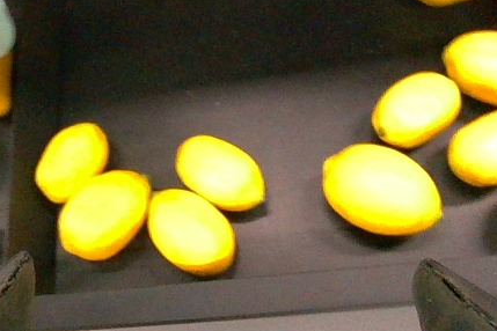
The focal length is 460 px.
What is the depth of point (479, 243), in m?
0.359
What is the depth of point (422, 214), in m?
0.336
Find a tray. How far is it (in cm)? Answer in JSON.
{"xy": [267, 46], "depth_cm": 47.3}
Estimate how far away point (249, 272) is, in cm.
38.6
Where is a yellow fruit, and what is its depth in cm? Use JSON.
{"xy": [377, 186], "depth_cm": 34.4}
